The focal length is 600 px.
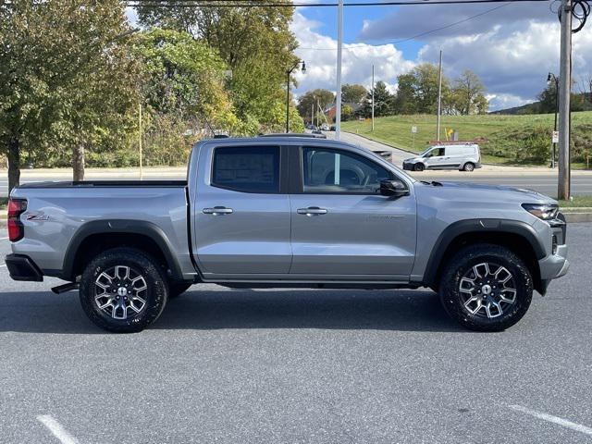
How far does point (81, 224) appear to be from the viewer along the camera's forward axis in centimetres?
571

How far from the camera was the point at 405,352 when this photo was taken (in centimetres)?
521

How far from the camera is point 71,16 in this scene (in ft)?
53.4

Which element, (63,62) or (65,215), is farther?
(63,62)

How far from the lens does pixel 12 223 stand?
19.1 feet

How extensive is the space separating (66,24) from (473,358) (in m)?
14.9

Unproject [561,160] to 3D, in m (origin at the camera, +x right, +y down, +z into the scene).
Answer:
(7.34, -1.70, 16.64)

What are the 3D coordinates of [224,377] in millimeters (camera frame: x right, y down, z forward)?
(-554, 1204, 4637)

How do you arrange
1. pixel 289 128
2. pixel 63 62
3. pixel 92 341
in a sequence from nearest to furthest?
pixel 92 341 < pixel 63 62 < pixel 289 128

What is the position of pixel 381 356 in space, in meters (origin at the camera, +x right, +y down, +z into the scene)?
(0.73, 1.15, 5.12)

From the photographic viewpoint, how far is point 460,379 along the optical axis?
4559 mm

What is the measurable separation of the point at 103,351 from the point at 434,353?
290 cm

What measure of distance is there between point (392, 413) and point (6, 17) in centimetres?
1618

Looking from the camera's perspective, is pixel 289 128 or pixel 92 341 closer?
pixel 92 341

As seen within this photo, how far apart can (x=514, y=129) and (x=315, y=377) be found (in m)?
63.7

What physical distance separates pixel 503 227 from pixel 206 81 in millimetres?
39898

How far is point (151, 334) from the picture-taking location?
5.85 m

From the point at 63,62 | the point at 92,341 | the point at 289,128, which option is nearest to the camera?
the point at 92,341

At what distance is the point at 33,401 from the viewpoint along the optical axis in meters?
4.20

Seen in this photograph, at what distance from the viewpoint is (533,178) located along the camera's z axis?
108ft

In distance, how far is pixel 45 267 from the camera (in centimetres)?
582

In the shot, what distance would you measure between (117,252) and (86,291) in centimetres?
46
